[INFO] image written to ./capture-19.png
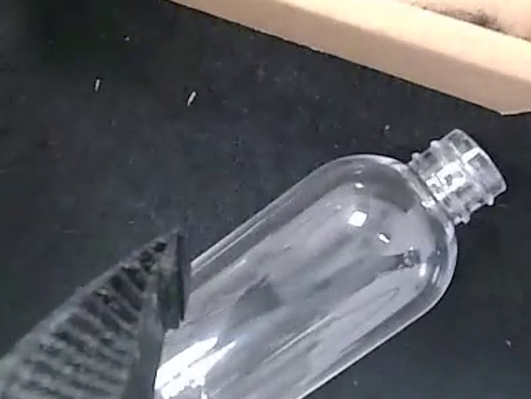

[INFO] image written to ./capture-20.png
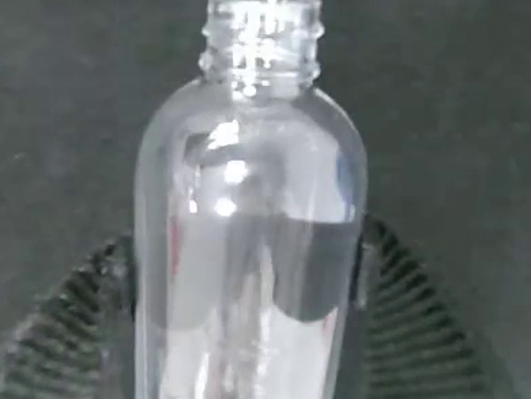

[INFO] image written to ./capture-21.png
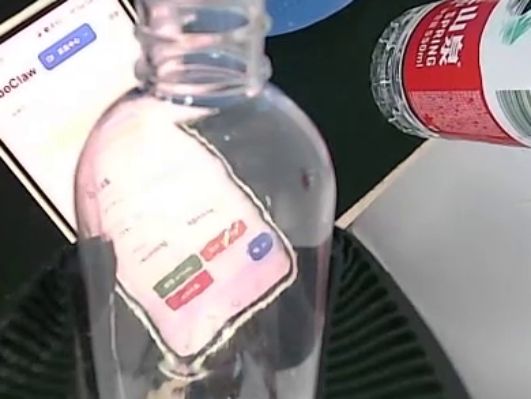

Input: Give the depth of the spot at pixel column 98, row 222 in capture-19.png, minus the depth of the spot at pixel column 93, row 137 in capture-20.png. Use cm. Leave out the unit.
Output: 5.1
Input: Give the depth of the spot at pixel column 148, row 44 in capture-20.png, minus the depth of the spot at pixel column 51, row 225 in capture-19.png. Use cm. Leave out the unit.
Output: -5.6
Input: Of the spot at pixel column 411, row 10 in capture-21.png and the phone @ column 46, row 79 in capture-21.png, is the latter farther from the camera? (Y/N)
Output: N
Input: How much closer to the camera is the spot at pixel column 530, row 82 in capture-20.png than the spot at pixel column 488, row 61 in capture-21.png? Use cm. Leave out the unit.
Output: 6.2
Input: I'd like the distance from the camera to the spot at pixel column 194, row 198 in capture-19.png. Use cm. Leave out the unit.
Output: 17.4
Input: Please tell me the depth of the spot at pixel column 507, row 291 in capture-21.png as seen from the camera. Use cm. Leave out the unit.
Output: 39.5
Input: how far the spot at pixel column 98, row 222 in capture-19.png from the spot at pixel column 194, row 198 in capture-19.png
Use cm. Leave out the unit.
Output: 3.0
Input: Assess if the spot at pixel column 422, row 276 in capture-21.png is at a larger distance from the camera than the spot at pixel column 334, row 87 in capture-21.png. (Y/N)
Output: Y
